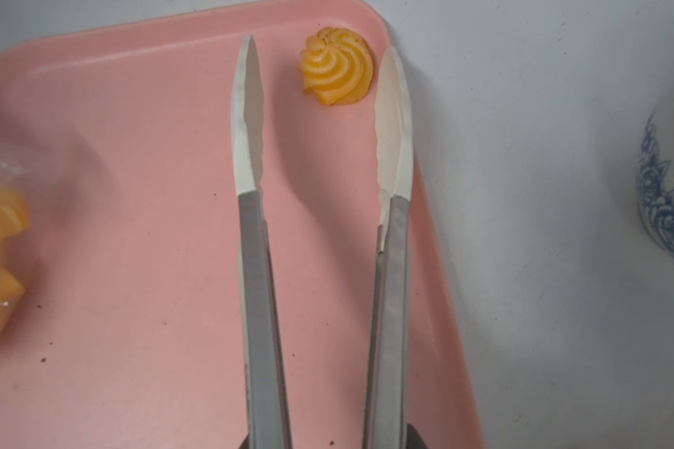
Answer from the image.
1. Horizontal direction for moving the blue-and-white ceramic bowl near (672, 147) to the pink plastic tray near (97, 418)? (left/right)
Left.
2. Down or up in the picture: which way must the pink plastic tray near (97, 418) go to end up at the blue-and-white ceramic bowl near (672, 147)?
Up.
